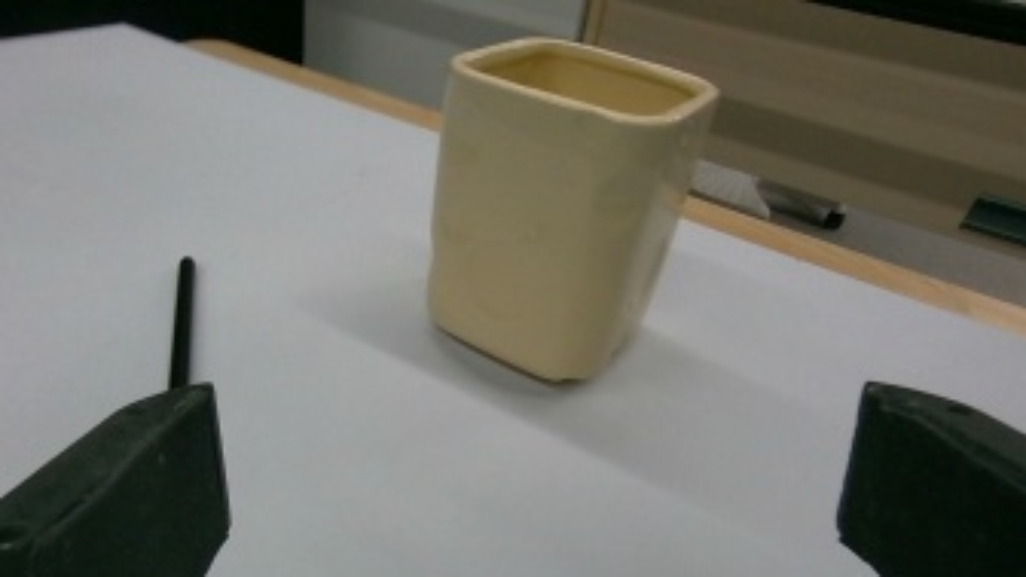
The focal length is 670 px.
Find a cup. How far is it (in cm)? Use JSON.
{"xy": [563, 206], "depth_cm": 21.7}
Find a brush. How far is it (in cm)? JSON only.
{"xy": [178, 322], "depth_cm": 26.2}
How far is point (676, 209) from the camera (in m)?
0.254
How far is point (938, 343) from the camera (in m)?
0.334
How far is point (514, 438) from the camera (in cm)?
24.1
